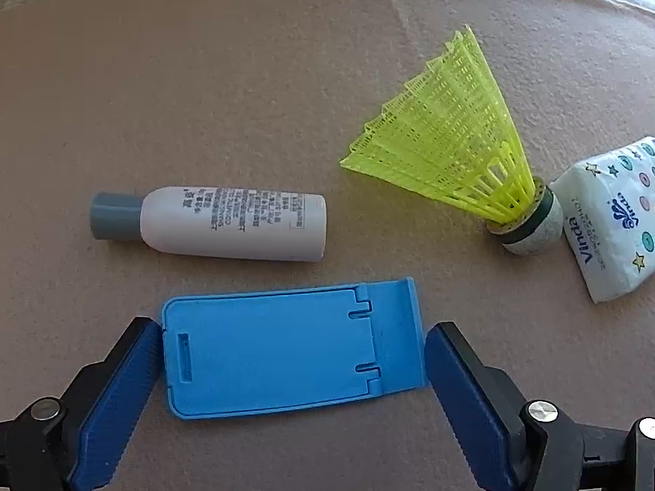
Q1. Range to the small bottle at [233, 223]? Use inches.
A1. I'd say 4.6 in.

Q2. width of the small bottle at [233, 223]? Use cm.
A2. Close to 2.0 cm.

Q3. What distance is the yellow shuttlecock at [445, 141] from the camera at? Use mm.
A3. I'd say 110 mm.

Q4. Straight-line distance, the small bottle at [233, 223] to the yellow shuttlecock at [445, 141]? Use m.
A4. Around 0.064 m, point to point.

